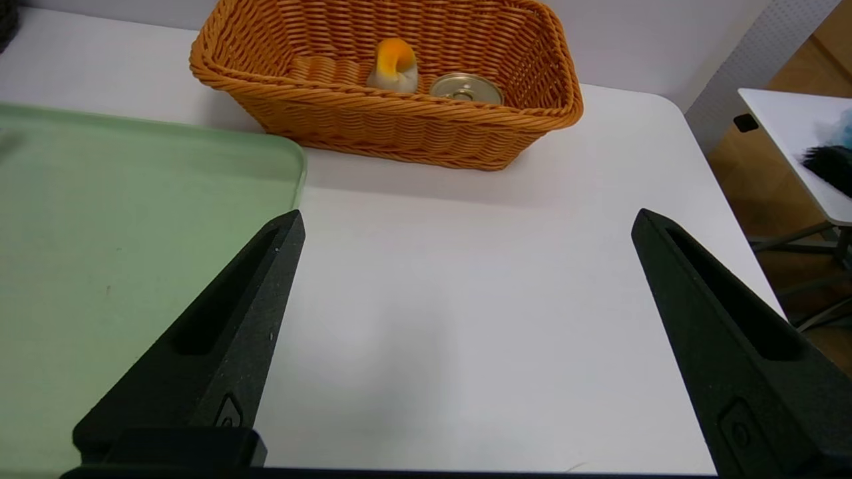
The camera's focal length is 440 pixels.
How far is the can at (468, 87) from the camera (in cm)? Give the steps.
Physical span ≈ 6.3 cm
Opposite edges: (433, 83), (501, 91)
Span in pixels = sqrt((501 - 433)^2 + (91 - 83)^2) = 68 px
Distance = focal length * physical span / span in pixels = 440 * 6.3 / 68 = 40.8 cm
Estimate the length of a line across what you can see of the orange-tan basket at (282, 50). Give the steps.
Physical span ≈ 27.9 cm
Opposite edges: (208, 85), (578, 85)
Span in pixels = 578 - 208 = 370 px
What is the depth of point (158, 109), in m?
0.394
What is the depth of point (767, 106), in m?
1.033
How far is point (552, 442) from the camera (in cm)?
26.4
